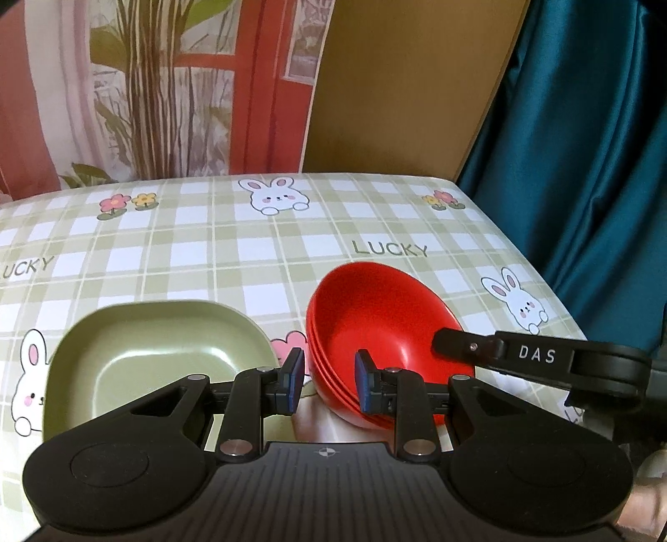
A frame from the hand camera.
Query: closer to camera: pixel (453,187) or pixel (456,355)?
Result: pixel (456,355)
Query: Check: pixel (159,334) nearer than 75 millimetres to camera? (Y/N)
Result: N
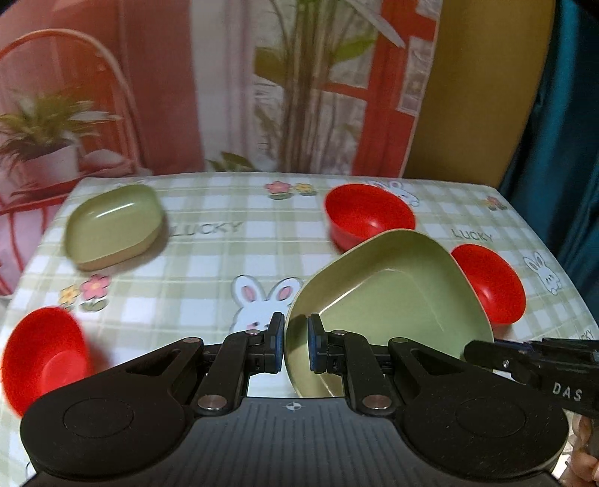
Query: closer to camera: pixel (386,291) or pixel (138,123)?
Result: pixel (386,291)
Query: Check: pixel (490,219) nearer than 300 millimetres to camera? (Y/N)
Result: N
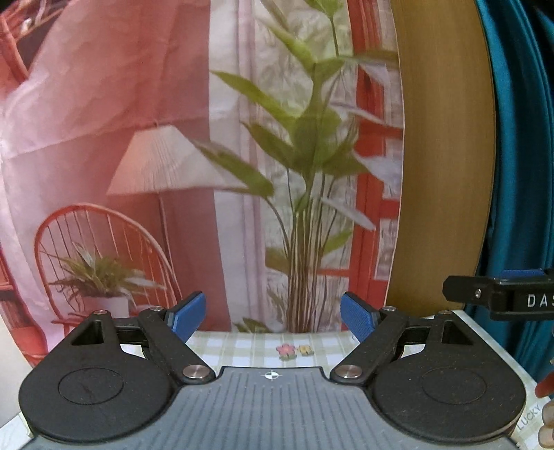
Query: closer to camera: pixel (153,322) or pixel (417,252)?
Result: pixel (153,322)
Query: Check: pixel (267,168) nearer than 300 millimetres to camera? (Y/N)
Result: N
